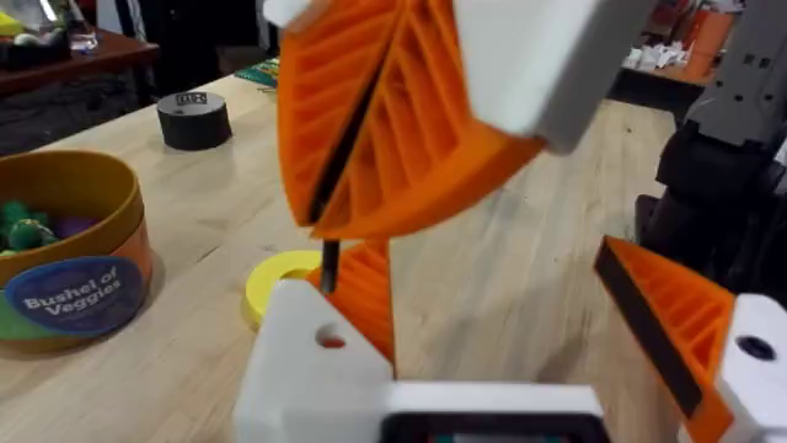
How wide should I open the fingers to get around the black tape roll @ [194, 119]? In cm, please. 8.1
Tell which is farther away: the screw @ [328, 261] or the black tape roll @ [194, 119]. black tape roll
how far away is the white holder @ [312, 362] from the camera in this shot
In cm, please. 9.9
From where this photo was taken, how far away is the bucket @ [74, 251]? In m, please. 0.278
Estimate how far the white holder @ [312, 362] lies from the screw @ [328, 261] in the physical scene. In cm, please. 3.1
